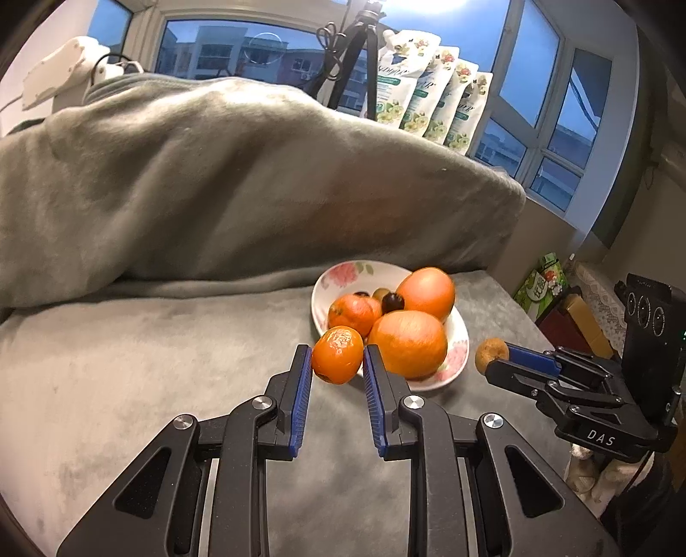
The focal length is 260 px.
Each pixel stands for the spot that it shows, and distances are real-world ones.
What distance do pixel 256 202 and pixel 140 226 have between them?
0.363ft

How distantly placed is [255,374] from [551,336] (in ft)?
2.83

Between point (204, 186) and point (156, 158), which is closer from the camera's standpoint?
point (156, 158)

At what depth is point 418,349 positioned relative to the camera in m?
0.19

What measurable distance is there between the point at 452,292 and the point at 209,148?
0.883ft

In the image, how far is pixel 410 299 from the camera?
26.0 centimetres

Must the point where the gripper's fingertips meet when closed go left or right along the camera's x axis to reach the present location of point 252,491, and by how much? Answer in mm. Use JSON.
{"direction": "left", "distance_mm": 20}

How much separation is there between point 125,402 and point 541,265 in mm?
956

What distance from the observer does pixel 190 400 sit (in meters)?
0.17

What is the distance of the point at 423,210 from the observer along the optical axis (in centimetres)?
32.1

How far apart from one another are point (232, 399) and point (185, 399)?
0.04 metres

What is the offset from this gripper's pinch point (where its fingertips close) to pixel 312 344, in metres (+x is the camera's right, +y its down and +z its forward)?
(-0.023, 0.022, 0.115)

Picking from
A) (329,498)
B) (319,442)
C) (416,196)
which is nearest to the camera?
(329,498)

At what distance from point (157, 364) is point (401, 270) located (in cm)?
29.5

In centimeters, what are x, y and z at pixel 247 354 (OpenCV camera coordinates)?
(-8.0, 6.2, 21.8)

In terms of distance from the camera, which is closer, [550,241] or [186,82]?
[186,82]

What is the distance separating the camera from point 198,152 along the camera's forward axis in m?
0.17

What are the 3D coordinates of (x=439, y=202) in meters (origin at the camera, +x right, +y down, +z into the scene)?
(0.137, -0.111, 0.323)

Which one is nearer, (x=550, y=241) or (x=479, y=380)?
(x=479, y=380)

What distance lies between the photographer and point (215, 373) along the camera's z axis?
0.633 ft

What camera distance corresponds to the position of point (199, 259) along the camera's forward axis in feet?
0.81

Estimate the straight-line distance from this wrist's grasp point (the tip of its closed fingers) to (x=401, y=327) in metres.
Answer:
0.09

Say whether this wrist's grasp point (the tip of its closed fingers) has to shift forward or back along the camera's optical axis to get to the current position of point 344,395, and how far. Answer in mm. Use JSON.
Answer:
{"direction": "forward", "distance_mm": 81}

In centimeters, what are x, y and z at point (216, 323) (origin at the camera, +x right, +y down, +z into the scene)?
(-11.6, 3.8, 23.2)

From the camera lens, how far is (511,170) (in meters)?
1.46

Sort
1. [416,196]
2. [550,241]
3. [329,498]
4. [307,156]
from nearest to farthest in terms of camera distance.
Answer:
[329,498] → [307,156] → [416,196] → [550,241]

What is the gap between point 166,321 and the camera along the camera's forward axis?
213mm
